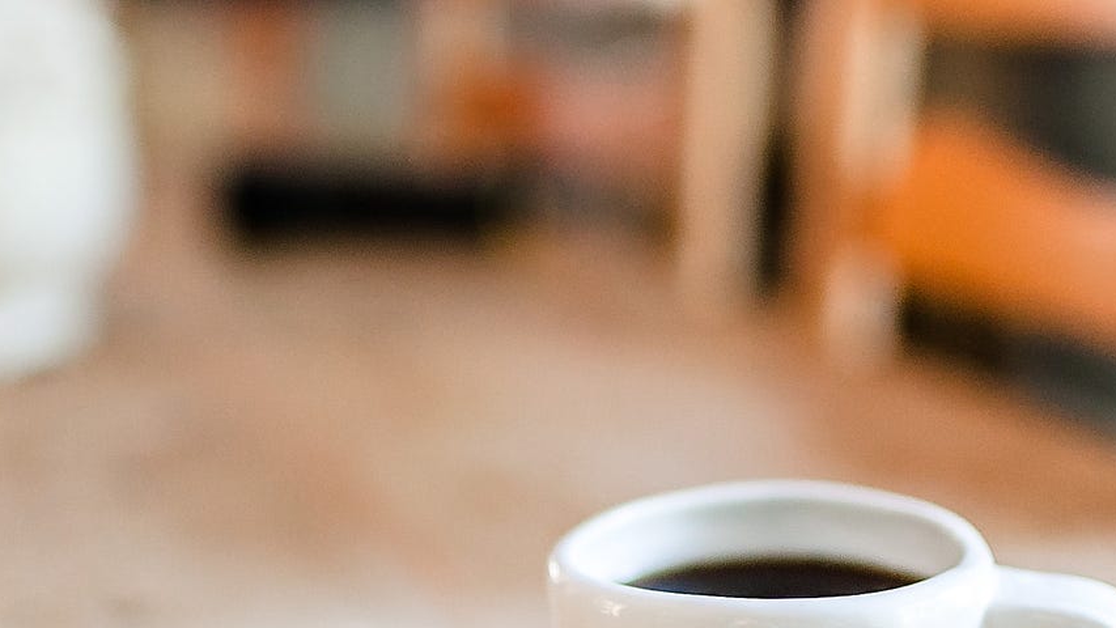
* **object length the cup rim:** 8.3 centimeters
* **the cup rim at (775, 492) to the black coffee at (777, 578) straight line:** 2.0 centimeters
